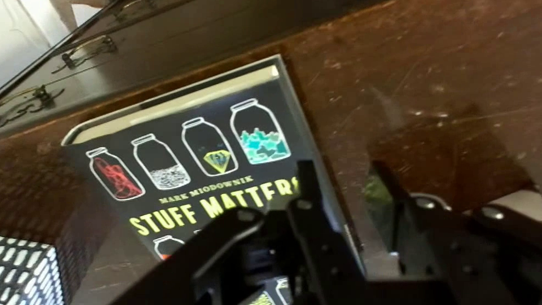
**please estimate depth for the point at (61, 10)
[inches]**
41.8 in or so.

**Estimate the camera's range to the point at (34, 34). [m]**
The depth is 0.993 m.

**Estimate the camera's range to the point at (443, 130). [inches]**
The depth is 10.2 in.

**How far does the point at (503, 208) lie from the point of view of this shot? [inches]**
4.8 in or so.

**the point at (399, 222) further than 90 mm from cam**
yes

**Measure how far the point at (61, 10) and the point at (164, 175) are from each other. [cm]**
Just about 101.9 cm.

